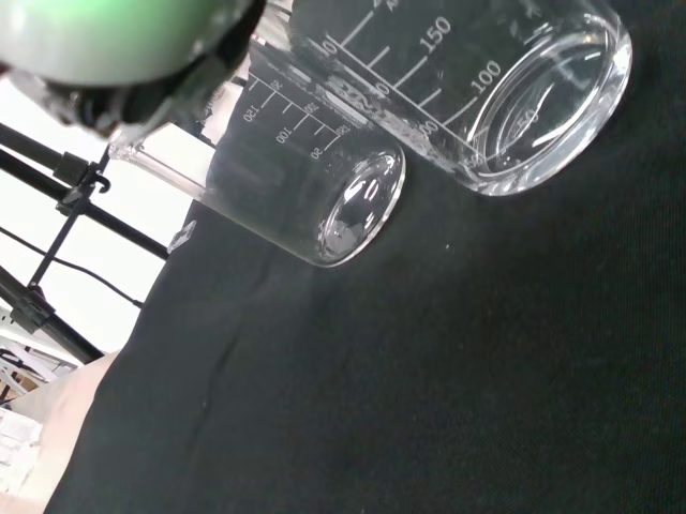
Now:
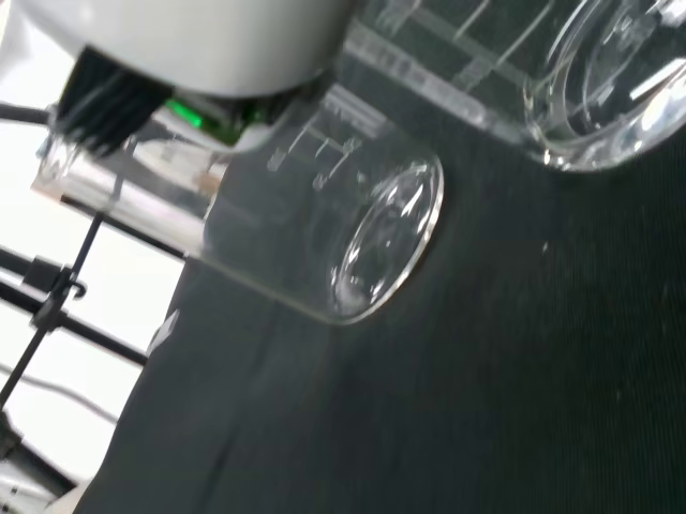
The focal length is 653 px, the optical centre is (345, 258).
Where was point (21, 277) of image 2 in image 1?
[53, 169]
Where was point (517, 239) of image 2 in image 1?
[438, 233]
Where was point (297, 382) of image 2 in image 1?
[287, 304]
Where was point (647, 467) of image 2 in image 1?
[465, 390]
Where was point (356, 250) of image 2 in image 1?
[338, 211]
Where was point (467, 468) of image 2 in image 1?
[382, 379]
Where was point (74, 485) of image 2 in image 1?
[102, 354]
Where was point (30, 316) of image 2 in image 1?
[57, 200]
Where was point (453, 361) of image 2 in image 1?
[387, 310]
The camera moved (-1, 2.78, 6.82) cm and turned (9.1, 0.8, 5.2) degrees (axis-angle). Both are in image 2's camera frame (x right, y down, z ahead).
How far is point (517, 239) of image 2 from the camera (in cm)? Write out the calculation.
Same point in image 1: (438, 233)
Lens distortion: small
Without the rotation = (438, 233) rotated by (-9.1, -0.8, -5.2) degrees = (431, 329)
Parallax in y = 329 - 239 = 90 px
Pixels from centre = 329 - 258 = 71 px
Depth = (focal length * move down - pixels from centre * move ahead) / parallax = (653 * 2.78 - 71 * 6.82) / 90 = (1815.34 - 484.22) / 90 = 1331.12 / 90 = 14.8 cm
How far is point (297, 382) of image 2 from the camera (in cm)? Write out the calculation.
Same point in image 1: (287, 304)
Lens distortion: small
Without the rotation = (287, 304) rotated by (-9.1, -0.8, -5.2) degrees = (286, 416)
Parallax in y = 416 - 382 = 34 px
Pixels from centre = 416 - 258 = 158 px
Depth = (focal length * move down - pixels from centre * move ahead) / parallax = (653 * 2.78 - 158 * 6.82) / 34 = (1815.34 - 1077.56) / 34 = 737.78 / 34 = 21.7 cm
